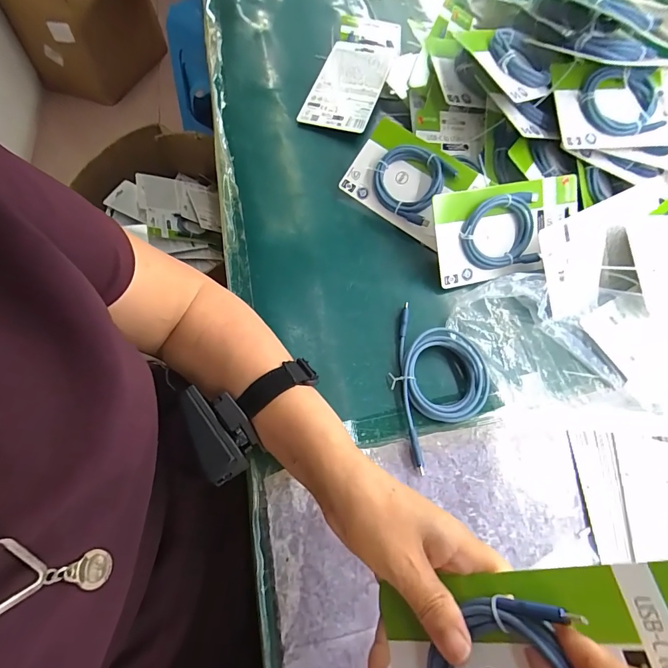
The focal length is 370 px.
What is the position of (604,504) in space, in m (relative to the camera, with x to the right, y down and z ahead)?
(0.230, 0.145, 0.318)

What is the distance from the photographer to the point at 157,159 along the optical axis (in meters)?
1.04

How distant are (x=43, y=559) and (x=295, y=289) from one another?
303 millimetres

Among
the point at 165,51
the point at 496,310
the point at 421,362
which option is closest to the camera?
the point at 421,362

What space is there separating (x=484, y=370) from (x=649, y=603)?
0.696ft

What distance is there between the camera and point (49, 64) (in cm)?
152.1

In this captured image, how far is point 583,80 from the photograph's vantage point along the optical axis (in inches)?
16.32

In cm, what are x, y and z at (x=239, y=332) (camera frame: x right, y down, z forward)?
(-7.8, -0.1, 30.6)

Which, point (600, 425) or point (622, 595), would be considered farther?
point (600, 425)

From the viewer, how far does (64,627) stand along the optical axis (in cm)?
17.6

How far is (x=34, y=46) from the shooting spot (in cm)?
147.6

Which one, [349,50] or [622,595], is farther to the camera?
[349,50]

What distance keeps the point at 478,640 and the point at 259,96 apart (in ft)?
2.24

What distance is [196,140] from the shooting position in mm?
1015

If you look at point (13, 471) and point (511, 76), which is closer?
point (13, 471)

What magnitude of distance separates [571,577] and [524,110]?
17.69 inches

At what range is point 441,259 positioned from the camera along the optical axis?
0.41 meters

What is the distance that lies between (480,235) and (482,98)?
0.607 ft

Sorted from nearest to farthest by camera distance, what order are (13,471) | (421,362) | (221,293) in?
(13,471) < (221,293) < (421,362)

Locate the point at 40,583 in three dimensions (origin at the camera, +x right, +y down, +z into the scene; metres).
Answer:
(-0.134, 0.114, 0.170)

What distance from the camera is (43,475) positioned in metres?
0.17

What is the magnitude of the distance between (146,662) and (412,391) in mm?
307

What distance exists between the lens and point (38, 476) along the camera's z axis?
16.9 centimetres
